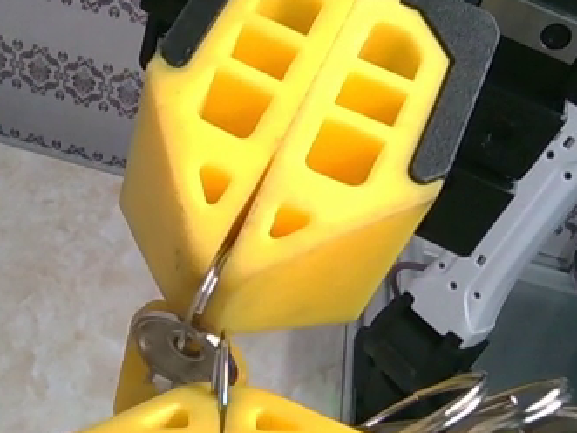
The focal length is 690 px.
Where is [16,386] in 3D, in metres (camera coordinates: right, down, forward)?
(-0.237, 0.148, 0.584)

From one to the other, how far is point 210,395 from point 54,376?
56.4 centimetres

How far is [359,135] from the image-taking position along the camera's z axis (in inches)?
4.39

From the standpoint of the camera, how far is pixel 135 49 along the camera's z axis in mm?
809

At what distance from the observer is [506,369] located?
75.3 centimetres

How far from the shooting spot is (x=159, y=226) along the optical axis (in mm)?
108

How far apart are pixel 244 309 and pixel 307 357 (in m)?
0.607

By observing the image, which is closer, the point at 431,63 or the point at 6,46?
the point at 431,63

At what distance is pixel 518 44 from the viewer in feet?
0.513

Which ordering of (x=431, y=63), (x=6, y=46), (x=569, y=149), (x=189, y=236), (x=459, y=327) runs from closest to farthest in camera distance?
(x=189, y=236) → (x=431, y=63) → (x=569, y=149) → (x=459, y=327) → (x=6, y=46)

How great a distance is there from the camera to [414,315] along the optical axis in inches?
22.12

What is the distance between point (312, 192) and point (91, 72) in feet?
2.596

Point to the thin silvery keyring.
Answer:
(208, 276)

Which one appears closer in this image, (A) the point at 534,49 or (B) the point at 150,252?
(B) the point at 150,252

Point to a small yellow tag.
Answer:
(128,362)

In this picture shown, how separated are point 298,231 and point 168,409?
3.4 cm

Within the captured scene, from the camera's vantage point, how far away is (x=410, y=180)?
0.361ft

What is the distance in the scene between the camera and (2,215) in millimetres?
732

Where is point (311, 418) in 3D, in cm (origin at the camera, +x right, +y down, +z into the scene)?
(0.2, 2.4, 8.3)
